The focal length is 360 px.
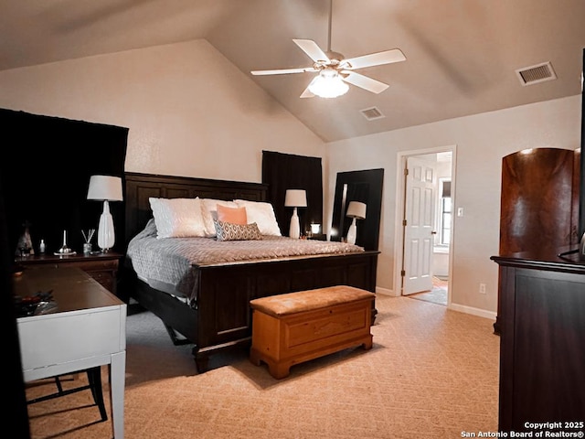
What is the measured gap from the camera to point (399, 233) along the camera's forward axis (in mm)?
5156

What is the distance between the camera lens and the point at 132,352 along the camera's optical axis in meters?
2.94

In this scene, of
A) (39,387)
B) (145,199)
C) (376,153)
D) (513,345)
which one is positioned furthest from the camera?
(376,153)

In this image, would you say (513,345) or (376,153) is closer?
(513,345)

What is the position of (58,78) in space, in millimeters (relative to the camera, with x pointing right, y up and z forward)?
(-2448, 1474, 3715)

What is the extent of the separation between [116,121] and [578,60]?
4678 mm

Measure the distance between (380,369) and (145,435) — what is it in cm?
167

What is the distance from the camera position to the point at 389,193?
521 centimetres

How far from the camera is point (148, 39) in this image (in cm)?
406

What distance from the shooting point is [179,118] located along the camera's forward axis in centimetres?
456

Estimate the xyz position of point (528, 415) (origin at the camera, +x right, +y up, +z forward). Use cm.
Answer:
(90, -75, 136)

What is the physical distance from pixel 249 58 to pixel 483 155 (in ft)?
10.6

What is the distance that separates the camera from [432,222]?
18.6ft

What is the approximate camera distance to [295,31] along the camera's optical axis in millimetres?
4051

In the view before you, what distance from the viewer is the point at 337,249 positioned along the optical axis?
3506 mm

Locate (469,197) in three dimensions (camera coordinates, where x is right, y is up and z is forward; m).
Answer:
(2.15, 0.27, 4.32)

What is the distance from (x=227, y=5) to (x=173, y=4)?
0.68m

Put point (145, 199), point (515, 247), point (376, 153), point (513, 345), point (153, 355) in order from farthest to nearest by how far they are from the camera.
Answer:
point (376, 153)
point (145, 199)
point (515, 247)
point (153, 355)
point (513, 345)

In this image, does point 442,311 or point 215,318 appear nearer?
point 215,318

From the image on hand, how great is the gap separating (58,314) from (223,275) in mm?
1422

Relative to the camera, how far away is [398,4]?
323cm

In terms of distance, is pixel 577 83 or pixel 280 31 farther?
pixel 280 31

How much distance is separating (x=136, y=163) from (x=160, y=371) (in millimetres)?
2599
